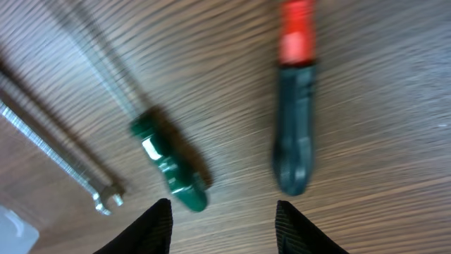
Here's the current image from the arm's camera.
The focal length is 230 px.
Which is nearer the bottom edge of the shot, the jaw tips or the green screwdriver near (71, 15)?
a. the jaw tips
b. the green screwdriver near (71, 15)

a.

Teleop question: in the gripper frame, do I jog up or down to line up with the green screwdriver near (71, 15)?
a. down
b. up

b.

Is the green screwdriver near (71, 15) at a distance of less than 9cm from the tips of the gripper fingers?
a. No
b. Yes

a.

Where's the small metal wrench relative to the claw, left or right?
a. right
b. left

b.

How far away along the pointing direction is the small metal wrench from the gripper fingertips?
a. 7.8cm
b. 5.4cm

b.

